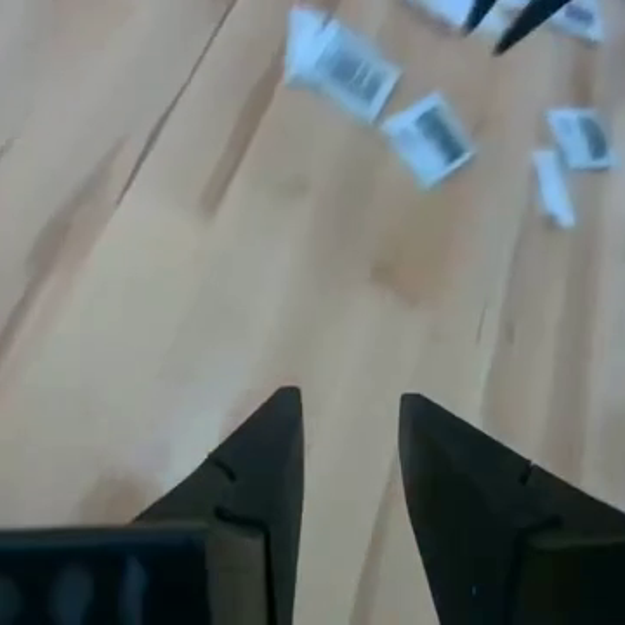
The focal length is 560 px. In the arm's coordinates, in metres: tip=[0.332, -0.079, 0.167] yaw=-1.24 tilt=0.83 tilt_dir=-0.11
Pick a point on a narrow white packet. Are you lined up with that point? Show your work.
Narrow white packet: pixel (427, 136)
Going straight down, the gripper lands at: (178, 485)
Gap right in the image ≈ 0.136 m
Gap up in the image ≈ 0.217 m
Image right, in the arm's axes = (cos(yaw), sin(yaw)) = (cos(-1.24), sin(-1.24)) = (0.325, -0.946)
Image up, in the arm's axes = (-sin(yaw), cos(yaw)) = (0.946, 0.325)
Move = gap right · image right + gap up · image up = 0.136 · (0.325, -0.946) + 0.217 · (0.946, 0.325) = (0.249, -0.058) m
New position = tip + move = (0.332, -0.079) + (0.249, -0.058) = (0.581, -0.137) m
Length of the move = √(0.249² + (-0.058)²) = 0.256 m
Lined up (within 0.02 m)? 0.256 ≥ 0.02, so no
